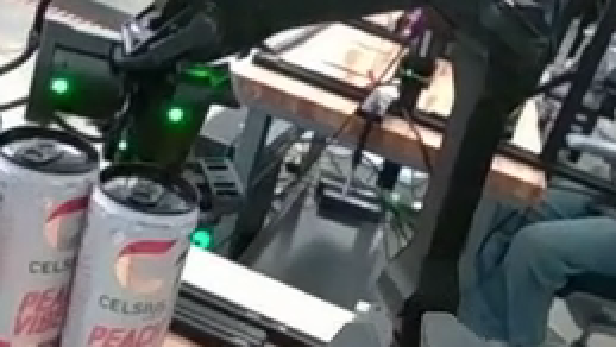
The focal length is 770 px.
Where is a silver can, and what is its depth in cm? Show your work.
Location: (143, 205)
Edges: (73, 291), (170, 315)
Apparent size = sqrt((170 - 73)^2 + (315 - 291)^2) = 100 px
Physical size ≈ 5.3 cm
Depth = focal length * physical size / apparent size = 770 * 5.3 / 100 = 40.8 cm
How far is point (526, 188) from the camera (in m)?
1.68
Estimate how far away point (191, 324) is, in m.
0.82
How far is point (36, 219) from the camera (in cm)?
39.5
